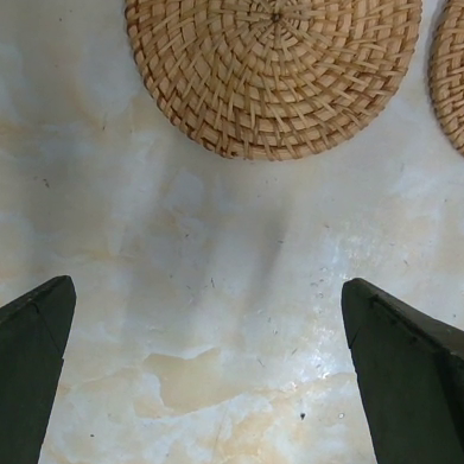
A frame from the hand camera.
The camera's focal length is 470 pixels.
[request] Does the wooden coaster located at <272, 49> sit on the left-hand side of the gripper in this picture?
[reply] no
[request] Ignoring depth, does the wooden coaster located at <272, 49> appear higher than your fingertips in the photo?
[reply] Yes.
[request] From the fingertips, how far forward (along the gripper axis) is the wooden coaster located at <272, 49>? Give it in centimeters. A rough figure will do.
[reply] Approx. 8 centimeters.
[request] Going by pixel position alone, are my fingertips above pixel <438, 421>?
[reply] Yes.
